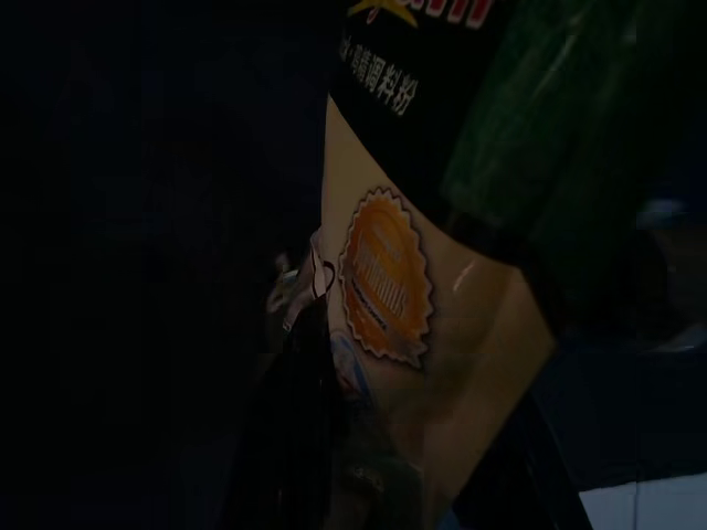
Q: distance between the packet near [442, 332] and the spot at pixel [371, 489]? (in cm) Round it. 3
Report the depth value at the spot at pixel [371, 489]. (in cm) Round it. 7
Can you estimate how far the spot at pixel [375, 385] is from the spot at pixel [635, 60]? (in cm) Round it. 5
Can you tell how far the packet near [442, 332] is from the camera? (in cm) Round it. 6
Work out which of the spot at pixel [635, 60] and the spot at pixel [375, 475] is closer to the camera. spot at pixel [635, 60]
